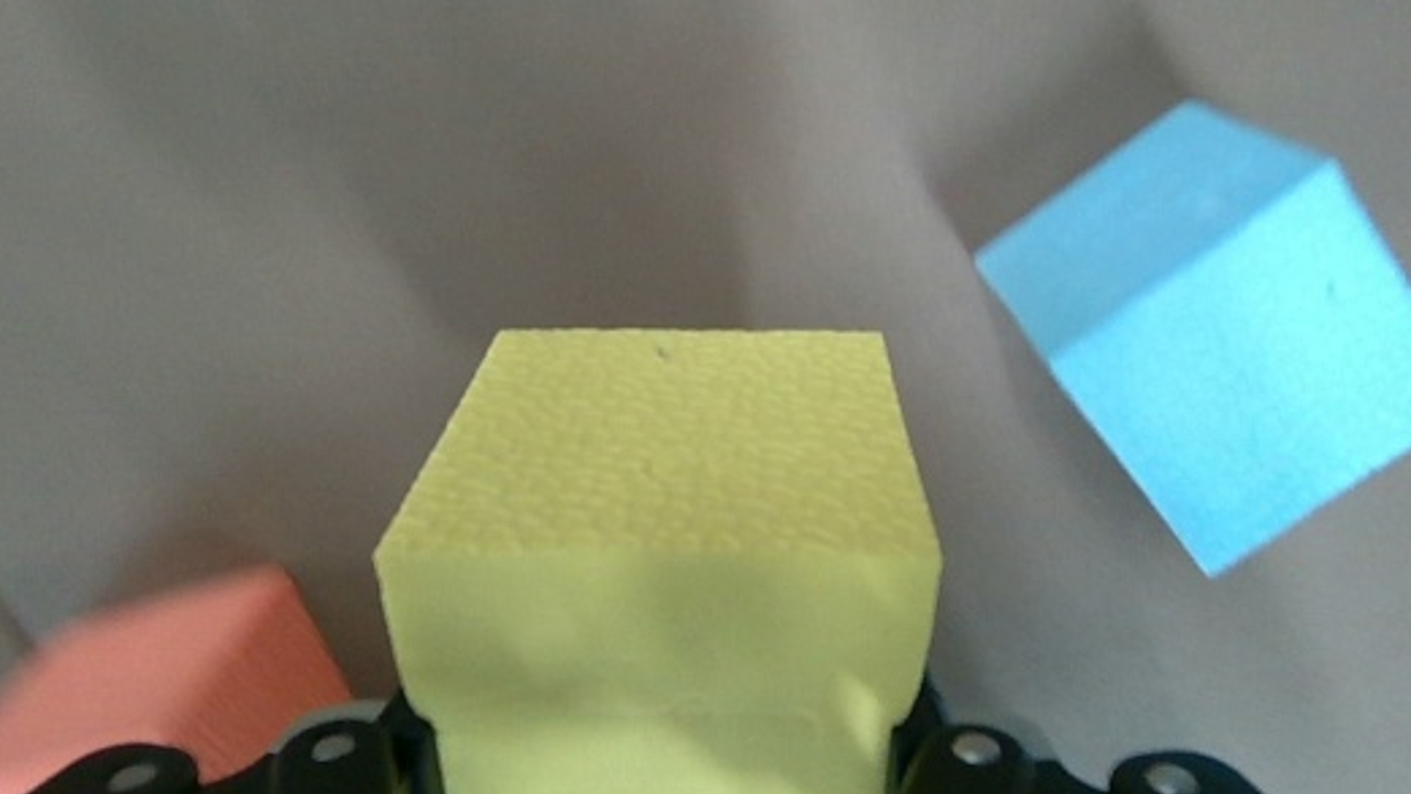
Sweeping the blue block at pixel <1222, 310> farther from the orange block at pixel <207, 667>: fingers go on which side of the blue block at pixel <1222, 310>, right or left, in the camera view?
Left
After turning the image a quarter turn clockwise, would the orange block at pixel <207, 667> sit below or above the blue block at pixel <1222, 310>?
Above
